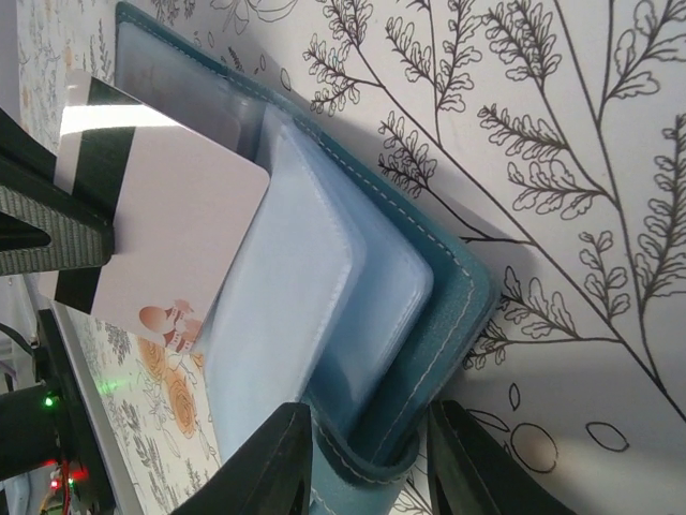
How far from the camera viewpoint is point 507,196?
8.0 centimetres

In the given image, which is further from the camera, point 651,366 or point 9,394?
point 9,394

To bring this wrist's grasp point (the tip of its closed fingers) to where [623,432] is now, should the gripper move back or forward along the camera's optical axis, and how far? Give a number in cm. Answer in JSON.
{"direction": "back", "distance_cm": 2.6}

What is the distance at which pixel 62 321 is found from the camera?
39.2cm

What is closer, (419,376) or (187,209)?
(419,376)

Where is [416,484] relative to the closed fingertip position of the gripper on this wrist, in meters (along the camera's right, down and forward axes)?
(0.010, 0.017, 0.009)

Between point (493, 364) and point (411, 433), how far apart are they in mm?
23

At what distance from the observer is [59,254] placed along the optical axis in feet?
0.458

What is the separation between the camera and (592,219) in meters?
0.069

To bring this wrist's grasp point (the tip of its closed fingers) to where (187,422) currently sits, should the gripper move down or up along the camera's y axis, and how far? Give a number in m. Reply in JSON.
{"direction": "down", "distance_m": 0.039}

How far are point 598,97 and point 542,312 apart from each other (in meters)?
0.035

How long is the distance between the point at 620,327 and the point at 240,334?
94 mm

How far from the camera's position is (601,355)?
0.070 m

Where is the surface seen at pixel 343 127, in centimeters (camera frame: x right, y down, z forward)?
(0.0, -3.1, 11.0)

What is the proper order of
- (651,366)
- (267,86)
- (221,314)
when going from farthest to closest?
1. (221,314)
2. (267,86)
3. (651,366)

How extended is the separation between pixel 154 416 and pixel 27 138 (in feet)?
0.521

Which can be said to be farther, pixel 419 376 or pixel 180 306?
pixel 180 306

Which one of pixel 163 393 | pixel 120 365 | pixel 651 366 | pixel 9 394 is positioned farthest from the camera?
pixel 9 394

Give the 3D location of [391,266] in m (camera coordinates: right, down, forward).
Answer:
(0.009, 0.002, 0.083)

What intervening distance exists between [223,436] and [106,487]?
0.824ft

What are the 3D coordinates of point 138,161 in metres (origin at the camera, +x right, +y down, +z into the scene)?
(-0.054, -0.026, 0.126)

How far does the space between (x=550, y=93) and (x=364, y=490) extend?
0.267 ft

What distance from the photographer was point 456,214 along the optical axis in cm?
8.9

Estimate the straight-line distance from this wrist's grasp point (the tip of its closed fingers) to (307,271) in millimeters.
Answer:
35

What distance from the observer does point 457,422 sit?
0.257 ft

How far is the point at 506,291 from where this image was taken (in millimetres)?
82

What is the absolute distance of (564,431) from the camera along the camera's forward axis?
7.6 centimetres
